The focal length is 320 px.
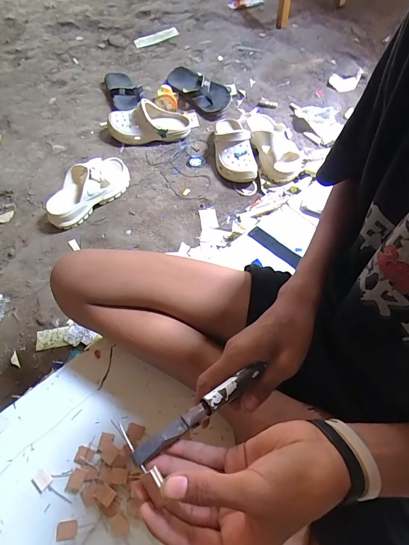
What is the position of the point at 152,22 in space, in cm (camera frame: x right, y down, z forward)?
(-20.1, -97.5, 125.3)

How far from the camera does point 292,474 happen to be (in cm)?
21.8

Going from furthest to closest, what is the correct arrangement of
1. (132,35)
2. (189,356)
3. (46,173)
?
1. (132,35)
2. (46,173)
3. (189,356)

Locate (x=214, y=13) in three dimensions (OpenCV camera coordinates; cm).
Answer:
(3.9, -103.3, 128.0)

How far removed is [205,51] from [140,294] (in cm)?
107.6

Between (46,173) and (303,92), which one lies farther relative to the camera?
(303,92)

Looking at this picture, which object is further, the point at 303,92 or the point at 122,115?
the point at 303,92

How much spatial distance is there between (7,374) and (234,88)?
1.032 meters

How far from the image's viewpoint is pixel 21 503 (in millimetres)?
454

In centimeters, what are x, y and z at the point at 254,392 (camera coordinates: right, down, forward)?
(4.9, 11.9, 31.6)

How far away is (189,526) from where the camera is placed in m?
0.241

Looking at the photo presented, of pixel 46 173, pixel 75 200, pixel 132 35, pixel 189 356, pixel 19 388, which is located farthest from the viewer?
pixel 132 35

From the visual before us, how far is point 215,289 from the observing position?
0.488m

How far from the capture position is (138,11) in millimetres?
1279

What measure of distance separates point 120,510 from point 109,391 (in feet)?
0.538

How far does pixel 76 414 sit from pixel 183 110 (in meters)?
0.916

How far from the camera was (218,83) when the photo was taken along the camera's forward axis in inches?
41.24

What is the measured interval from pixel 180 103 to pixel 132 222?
0.478 metres

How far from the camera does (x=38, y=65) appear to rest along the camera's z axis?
45.31 inches

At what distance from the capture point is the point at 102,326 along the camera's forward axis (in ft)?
1.603

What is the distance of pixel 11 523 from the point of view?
0.442m

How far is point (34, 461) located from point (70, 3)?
70.39 inches

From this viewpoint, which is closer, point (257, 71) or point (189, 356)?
point (189, 356)
